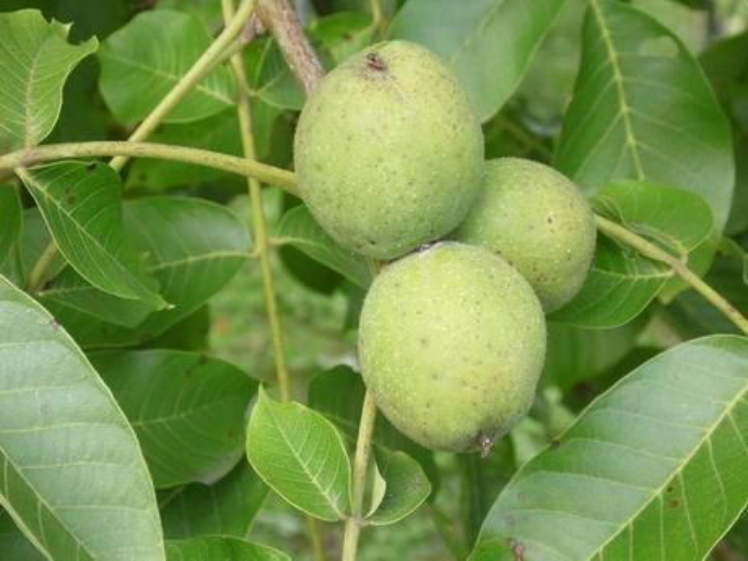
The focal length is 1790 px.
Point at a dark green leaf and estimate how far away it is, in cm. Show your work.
Pixel: (181, 410)
Edges: (116, 352), (236, 460)
Size in the image = sqrt((236 - 116)^2 + (460 - 352)^2) = 161 px
Real size: about 4.2 cm
Depth = focal length * real size / size in the image = 1790 * 4.2 / 161 = 46.7 cm
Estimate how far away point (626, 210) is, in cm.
45.2
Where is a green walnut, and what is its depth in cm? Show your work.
Pixel: (389, 150)
Edges: (381, 257), (397, 41)
Size in the image = sqrt((397 - 381)^2 + (257 - 41)^2) = 217 px
Real size: about 4.8 cm
Depth = focal length * real size / size in the image = 1790 * 4.8 / 217 = 39.6 cm
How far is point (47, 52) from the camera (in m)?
0.40
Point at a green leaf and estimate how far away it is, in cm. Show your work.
Pixel: (169, 264)
Edges: (75, 337), (233, 213)
Size in the image = sqrt((233 - 75)^2 + (337 - 213)^2) = 201 px
Real size: about 5.4 cm
Depth = focal length * real size / size in the image = 1790 * 5.4 / 201 = 48.1 cm
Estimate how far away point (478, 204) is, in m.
0.42
